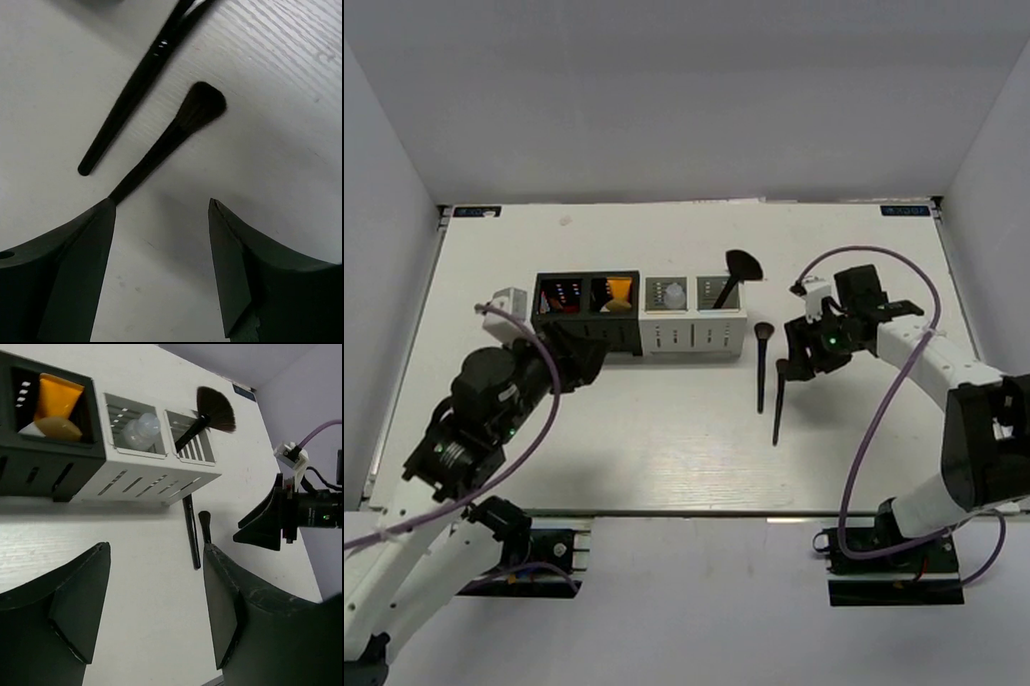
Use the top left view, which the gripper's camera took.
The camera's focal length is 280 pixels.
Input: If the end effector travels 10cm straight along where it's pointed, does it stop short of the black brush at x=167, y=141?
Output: No.
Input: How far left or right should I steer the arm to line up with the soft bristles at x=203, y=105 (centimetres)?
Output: 2.5cm right.
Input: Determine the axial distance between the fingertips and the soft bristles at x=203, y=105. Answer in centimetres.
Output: About 6.2cm.
